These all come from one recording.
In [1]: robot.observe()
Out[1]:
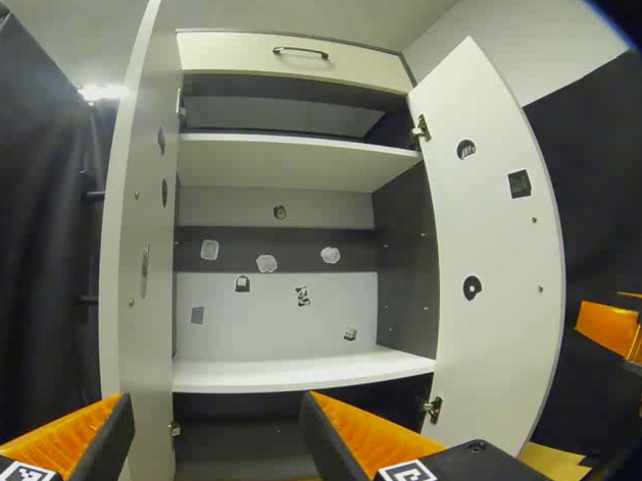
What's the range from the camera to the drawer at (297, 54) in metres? 0.594 meters
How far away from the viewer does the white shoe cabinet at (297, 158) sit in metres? 0.610 meters
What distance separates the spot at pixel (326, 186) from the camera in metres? 0.760 meters
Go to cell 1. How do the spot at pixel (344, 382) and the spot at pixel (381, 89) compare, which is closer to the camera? The spot at pixel (344, 382)
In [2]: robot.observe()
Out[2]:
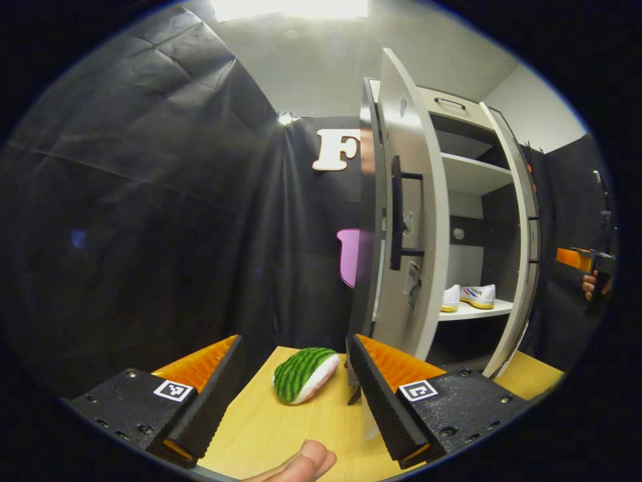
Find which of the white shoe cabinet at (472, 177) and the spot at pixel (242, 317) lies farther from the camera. The spot at pixel (242, 317)
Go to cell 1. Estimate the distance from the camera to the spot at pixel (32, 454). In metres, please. 0.050 meters
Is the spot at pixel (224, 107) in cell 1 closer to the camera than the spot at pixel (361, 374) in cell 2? No
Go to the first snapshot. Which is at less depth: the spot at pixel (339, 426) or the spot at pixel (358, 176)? The spot at pixel (339, 426)
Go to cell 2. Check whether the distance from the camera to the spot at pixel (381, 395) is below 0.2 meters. Yes
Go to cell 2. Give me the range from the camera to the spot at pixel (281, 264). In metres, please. 0.968 meters
